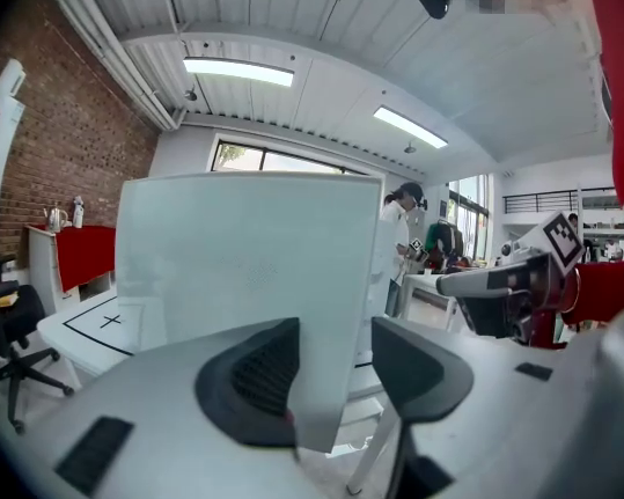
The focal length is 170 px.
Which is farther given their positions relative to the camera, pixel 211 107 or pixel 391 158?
pixel 391 158

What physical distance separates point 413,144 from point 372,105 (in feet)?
4.027

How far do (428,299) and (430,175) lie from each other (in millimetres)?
3004

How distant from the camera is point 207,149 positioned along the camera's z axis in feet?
8.476

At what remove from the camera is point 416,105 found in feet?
5.281

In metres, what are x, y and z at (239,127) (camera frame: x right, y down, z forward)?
(-1.325, -2.074, 2.570)

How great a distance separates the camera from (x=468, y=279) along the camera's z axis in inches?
5.49

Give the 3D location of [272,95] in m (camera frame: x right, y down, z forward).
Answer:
(-0.620, -2.141, 1.942)

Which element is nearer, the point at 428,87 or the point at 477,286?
the point at 477,286

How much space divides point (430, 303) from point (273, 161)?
418.2 centimetres

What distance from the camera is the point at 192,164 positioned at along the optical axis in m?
2.543

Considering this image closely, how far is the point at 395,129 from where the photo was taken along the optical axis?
2244 millimetres

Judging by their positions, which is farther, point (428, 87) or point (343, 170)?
point (343, 170)

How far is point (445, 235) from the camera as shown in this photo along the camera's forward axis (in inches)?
142.01

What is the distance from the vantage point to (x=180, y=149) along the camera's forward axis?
8.002 ft

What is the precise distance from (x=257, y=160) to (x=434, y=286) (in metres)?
3.398

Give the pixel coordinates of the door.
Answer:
(246, 265)

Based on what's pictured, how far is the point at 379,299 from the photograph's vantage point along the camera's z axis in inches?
11.16
